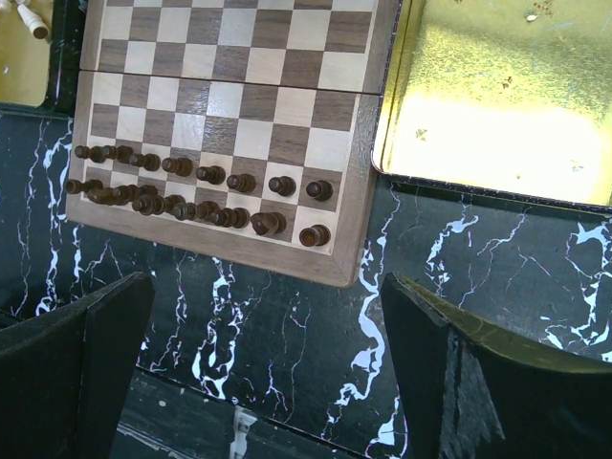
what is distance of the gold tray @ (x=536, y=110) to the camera 27.9 cm
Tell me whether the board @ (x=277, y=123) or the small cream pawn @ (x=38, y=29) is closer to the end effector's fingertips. The board
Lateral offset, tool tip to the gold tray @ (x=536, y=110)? Right 18.1 cm
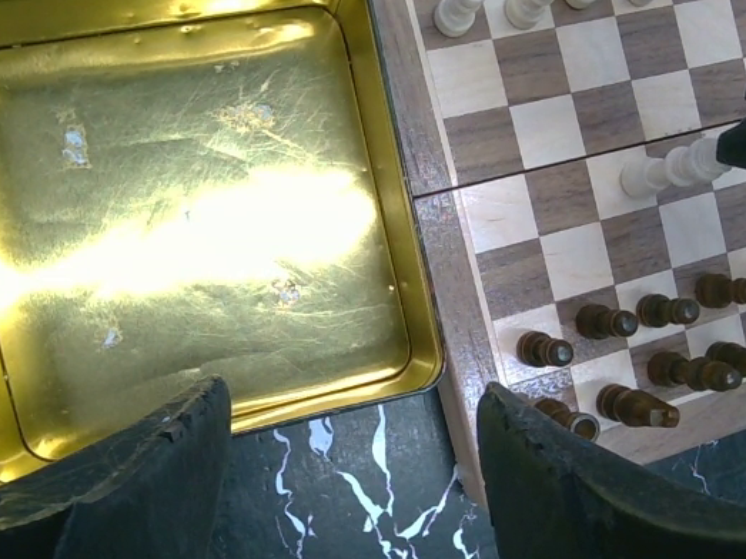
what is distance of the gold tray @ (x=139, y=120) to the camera 25.7 cm
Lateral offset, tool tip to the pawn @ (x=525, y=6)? Right 7.1 cm
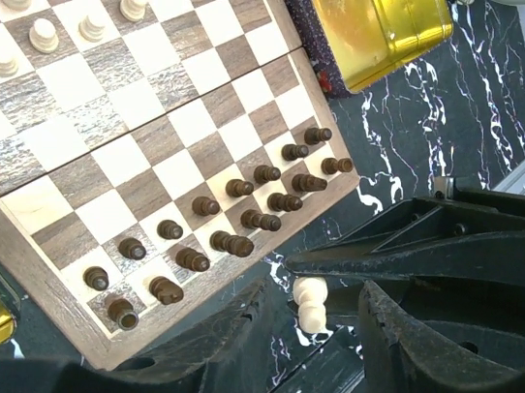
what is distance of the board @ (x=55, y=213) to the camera 28.1 cm
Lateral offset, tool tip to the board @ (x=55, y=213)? Left 17.7 cm
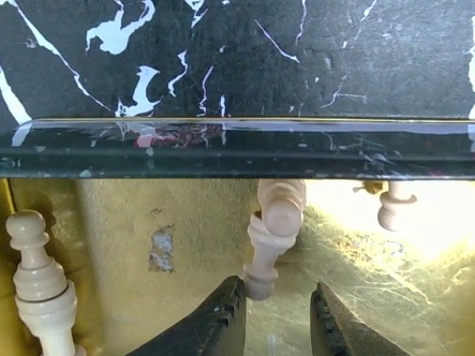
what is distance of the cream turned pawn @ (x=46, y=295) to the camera 14.8 cm
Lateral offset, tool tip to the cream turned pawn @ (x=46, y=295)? Left 7.3 cm
